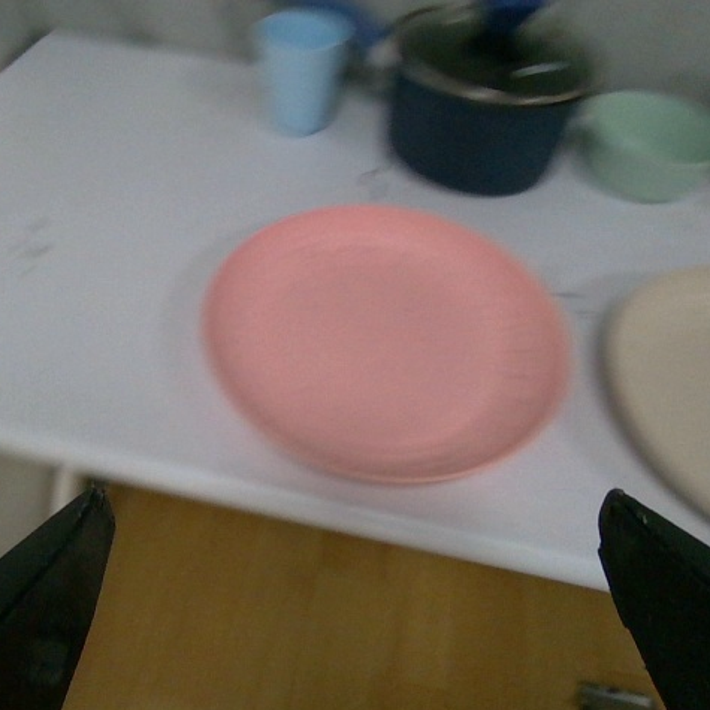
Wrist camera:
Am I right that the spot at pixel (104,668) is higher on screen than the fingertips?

no

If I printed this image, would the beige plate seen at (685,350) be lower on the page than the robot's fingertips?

no

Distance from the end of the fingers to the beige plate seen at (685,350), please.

41.2 cm

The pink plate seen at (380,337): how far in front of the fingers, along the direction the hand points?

29.5 cm

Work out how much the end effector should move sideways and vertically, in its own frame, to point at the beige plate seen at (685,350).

right 26.9 cm, then down 12.7 cm

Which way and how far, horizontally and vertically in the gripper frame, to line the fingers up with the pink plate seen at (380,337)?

right 5.6 cm, then down 12.1 cm

